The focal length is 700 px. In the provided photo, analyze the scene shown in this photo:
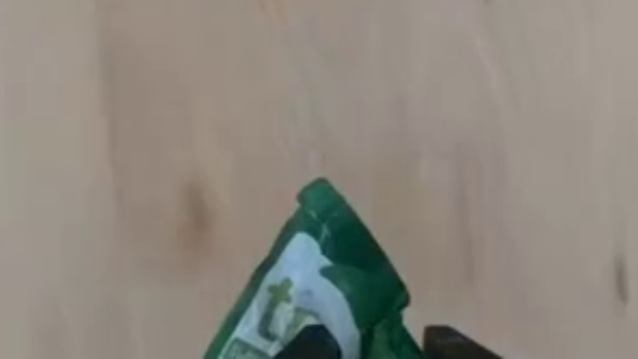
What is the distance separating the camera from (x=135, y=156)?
0.213 meters

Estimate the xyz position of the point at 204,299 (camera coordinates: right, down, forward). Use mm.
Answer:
(-35, 37, 212)

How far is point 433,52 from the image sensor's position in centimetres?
20.9

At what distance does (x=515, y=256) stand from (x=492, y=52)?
6.0cm

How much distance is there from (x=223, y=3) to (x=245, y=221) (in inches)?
2.57

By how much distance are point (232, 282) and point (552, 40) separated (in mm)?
119

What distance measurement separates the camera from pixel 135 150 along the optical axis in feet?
0.698

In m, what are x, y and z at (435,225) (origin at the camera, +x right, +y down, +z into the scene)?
(0.035, 0.014, 0.209)

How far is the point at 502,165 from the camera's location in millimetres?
208

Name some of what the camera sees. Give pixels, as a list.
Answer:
- sachet [314, 293]

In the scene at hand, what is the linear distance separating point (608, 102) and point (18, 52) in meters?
0.177

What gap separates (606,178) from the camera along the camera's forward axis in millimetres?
207

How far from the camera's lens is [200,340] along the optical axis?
21.2 centimetres

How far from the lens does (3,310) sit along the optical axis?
0.215 meters

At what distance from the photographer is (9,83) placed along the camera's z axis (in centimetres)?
21.5
